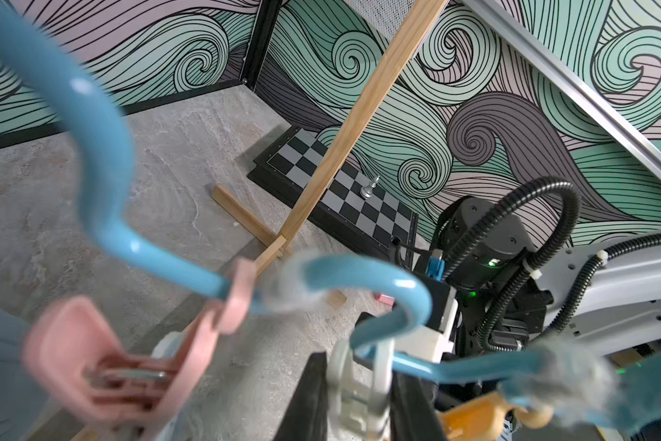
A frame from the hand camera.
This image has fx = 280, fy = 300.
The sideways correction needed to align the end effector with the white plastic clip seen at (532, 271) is 6 inches to the right.
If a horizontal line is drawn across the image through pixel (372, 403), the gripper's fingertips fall above it.
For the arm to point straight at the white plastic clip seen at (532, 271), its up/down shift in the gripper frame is 3 inches down.
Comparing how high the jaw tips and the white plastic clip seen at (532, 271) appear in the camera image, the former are lower.
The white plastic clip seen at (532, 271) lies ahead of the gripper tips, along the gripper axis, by 5 inches.
